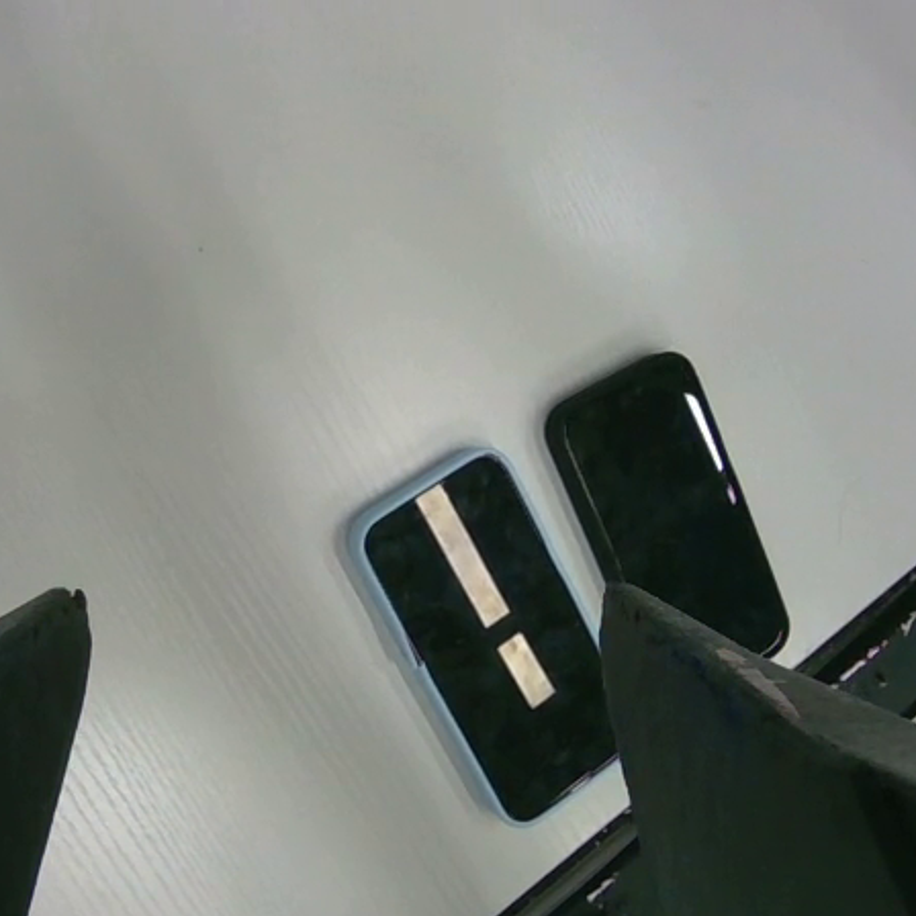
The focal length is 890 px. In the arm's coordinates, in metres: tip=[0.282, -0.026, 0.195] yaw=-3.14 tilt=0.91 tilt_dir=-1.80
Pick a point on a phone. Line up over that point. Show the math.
Phone: at (467, 587)
Spot straight below the gripper: (200, 539)
Offset right in the picture ≈ 0.104 m
Offset up in the picture ≈ -0.021 m
Picture right, in the arm's axes = (cos(yaw), sin(yaw)) = (cos(-3.14), sin(-3.14)) = (-1.000, -0.002)
Picture up, in the arm's axes = (-sin(yaw), cos(yaw)) = (0.002, -1.000)
Move = offset right × picture right + offset up × picture up = 0.104 × (-1.000, -0.002) + (-0.021) × (0.002, -1.000) = (-0.104, 0.021) m
Target = tip + move = (0.282, -0.026) + (-0.104, 0.021) = (0.178, -0.005) m
Length of the move = √((-0.104)² + 0.021²) = 0.106 m
Lined up to begin with (within 0.02 m)? 0.106 ≥ 0.02, so no
